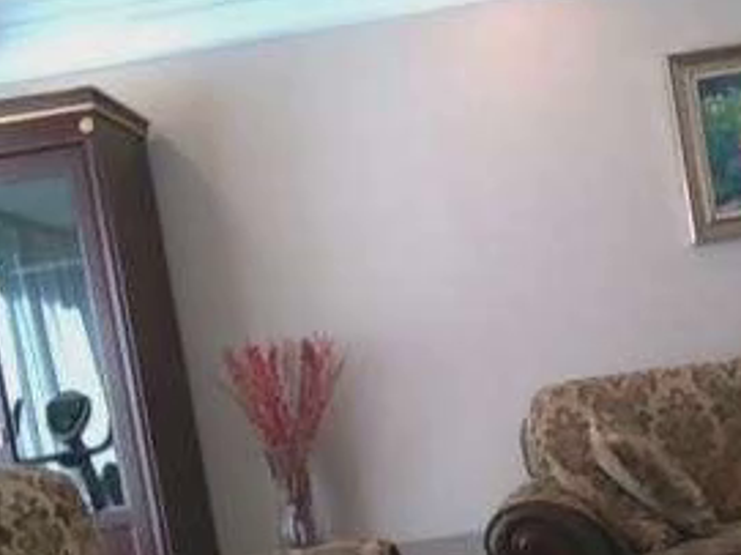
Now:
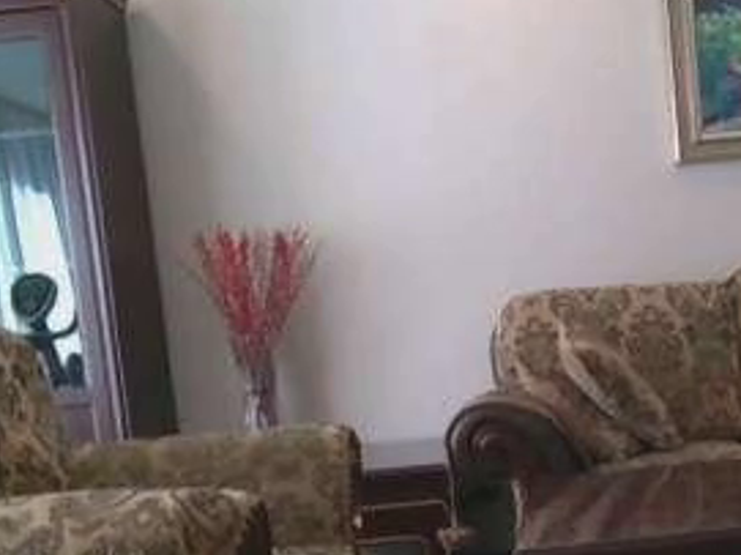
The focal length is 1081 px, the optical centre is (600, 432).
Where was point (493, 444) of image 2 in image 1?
[532, 543]
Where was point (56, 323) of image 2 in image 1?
[91, 439]
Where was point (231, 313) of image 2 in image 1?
[263, 424]
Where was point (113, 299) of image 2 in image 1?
[147, 419]
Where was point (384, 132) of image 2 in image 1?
[403, 235]
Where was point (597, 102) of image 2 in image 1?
[610, 191]
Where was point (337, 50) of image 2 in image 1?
[353, 160]
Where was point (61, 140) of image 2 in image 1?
[91, 270]
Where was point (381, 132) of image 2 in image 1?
[400, 236]
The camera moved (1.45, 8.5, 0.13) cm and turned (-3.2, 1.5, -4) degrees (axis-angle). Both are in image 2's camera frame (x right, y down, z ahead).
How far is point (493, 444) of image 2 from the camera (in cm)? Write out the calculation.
Same point in image 1: (532, 543)
Lens distortion: small
With the camera's turn undone = (532, 543) rotated by (3.2, -1.5, 4) degrees = (498, 477)
Shift in y = 477 - 444 = 33 px
Pixels from centre = 477 - 432 = 45 px
Depth = (focal length × move down - pixels from centre × move ahead) / shift = (1081 × 8.5 - 45 × 0.13) / 33 = (9188.5 - 5.85) / 33 = 9182.65 / 33 = 278.3 cm
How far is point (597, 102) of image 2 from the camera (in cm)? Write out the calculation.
Same point in image 1: (610, 191)
Lens distortion: small
With the camera's turn undone = (610, 191) rotated by (3.2, -1.5, 4) degrees = (601, 127)
Shift in y = 127 - 102 = 25 px
Pixels from centre = 127 - 432 = -305 px
Depth = (focal length × move down - pixels from centre × move ahead) / shift = (1081 × 8.5 - (-305) × 0.13) / 25 = (9188.5 - (-39.65)) / 25 = 9228.15 / 25 = 369.1 cm
